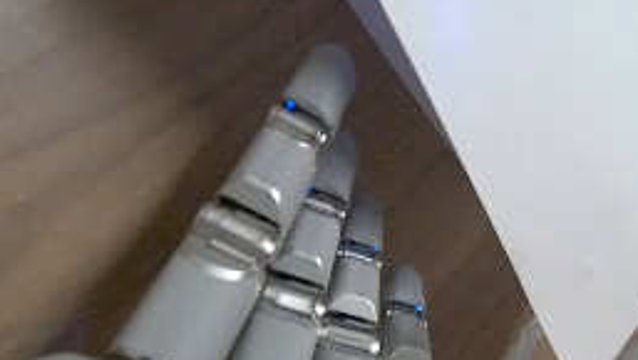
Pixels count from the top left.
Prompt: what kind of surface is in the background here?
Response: brown wood-grain surface

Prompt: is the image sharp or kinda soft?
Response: soft, slightly blurry

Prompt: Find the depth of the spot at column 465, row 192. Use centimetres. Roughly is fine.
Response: The depth is 26 cm.

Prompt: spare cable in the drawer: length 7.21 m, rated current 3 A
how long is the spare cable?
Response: 7.21 m

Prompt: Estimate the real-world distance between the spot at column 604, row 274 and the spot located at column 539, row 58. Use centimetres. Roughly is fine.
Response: It's about 9 cm.

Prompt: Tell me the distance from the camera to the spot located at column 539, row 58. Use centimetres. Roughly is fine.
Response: I'd say 16 cm.

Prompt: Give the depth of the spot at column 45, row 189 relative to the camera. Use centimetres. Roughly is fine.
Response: Estimated at 16 cm.

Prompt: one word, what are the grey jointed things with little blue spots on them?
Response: fingers

